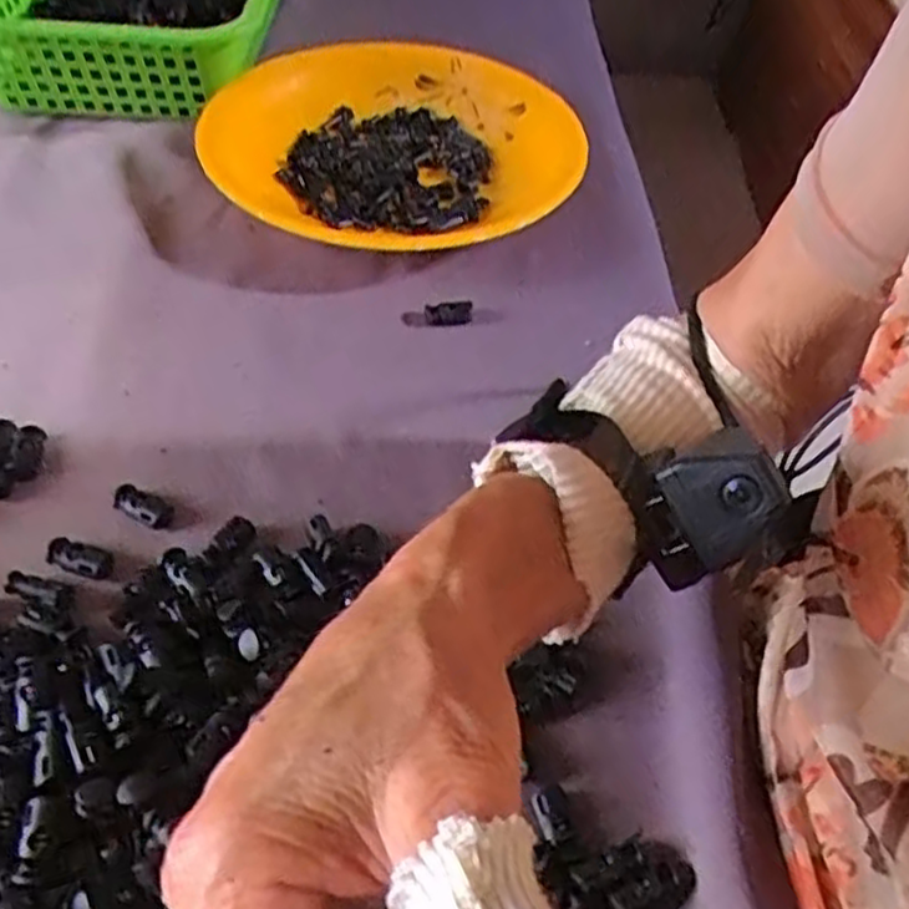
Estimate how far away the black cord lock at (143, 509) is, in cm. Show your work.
Endpoints: (114, 495), (173, 519)
Physical size ≈ 3.0 cm
Size in the image = sqrt((173 - 114)^2 + (519 - 495)^2) = 64 px
Focal length ≈ 870 px
Distance from the camera = focal length * physical size / size in the image = 870 * 3.0 / 64 = 40.8 cm
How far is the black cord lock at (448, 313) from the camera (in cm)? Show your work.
Endpoints: (423, 315), (472, 311)
Physical size ≈ 2.8 cm
Size in the image = sqrt((472 - 423)^2 + (315 - 311)^2) = 49 px
Distance from the camera = focal length * physical size / size in the image = 870 * 2.8 / 49 = 49.7 cm
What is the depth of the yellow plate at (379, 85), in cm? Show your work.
Endpoints: (193, 147), (588, 147)
Physical size ≈ 27.1 cm
Size in the image = 588 - 193 = 395 px
Distance from the camera = focal length * physical size / size in the image = 870 * 27.1 / 395 = 59.7 cm
